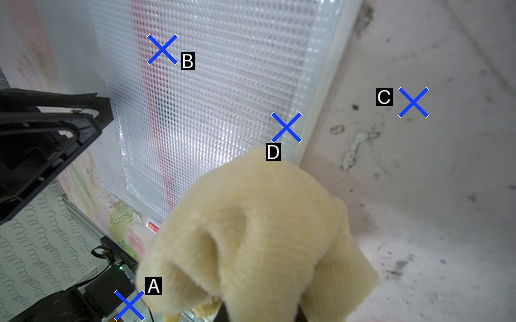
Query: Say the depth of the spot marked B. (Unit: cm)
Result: Approx. 12.0cm.
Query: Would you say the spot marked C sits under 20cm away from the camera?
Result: Yes.
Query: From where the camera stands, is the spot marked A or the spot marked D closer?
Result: The spot marked D.
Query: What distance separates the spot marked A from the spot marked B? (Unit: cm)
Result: Approx. 42.0cm.
